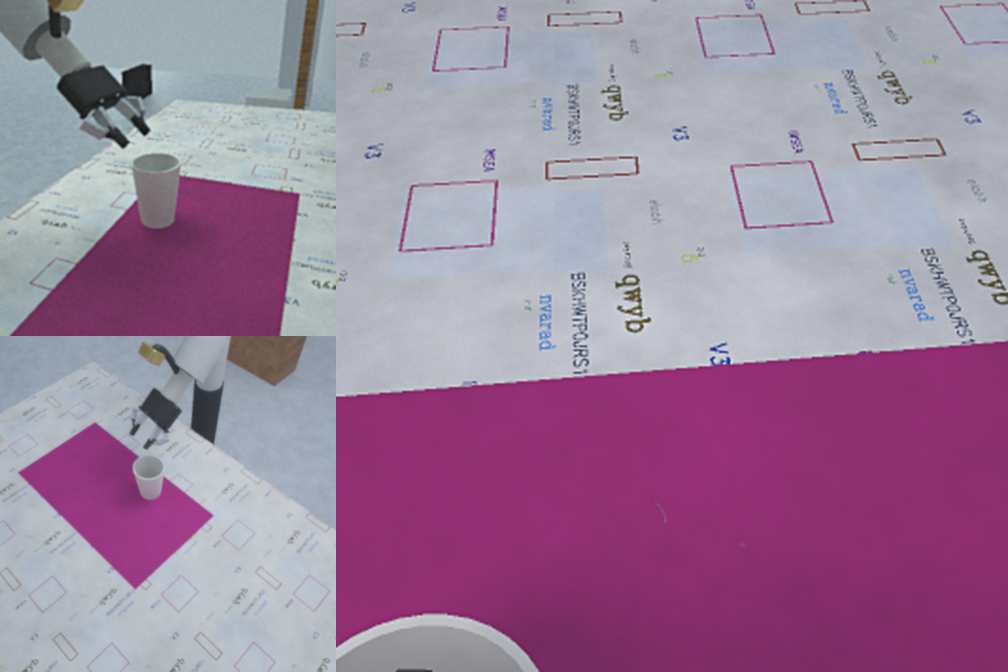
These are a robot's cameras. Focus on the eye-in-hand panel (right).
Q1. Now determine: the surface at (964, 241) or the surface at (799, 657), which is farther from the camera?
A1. The surface at (964, 241)

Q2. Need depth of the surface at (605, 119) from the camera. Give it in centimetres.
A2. 55.2 centimetres

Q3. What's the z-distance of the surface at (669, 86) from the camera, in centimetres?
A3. 58.0 centimetres

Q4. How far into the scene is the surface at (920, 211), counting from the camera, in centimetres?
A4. 48.3 centimetres

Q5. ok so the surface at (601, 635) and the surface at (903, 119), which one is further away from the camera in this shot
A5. The surface at (903, 119)

